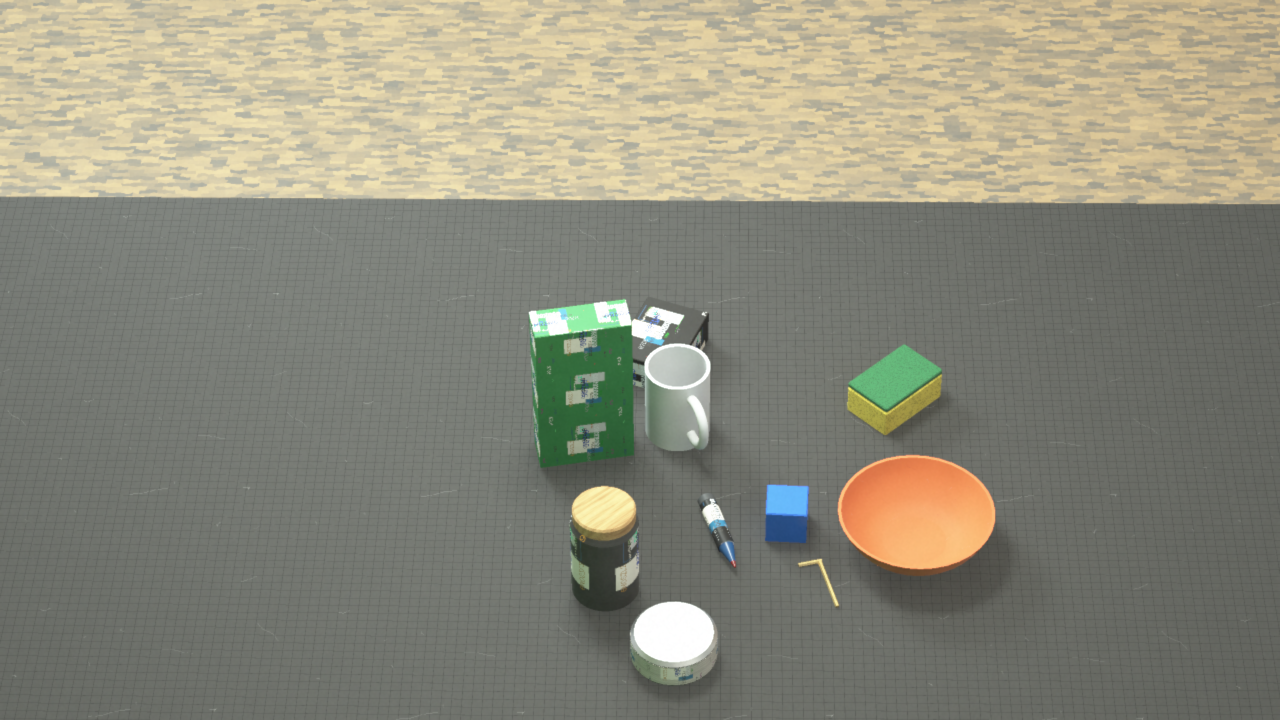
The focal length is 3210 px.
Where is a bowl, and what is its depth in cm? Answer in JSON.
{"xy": [916, 514], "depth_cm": 327.5}
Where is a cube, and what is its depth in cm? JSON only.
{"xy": [786, 513], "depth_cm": 322.6}
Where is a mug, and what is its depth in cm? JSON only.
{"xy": [677, 398], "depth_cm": 329.7}
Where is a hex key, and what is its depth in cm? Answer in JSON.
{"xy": [825, 577], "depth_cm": 321.4}
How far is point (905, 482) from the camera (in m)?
3.282
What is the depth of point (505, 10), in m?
5.323
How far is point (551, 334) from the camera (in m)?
3.208
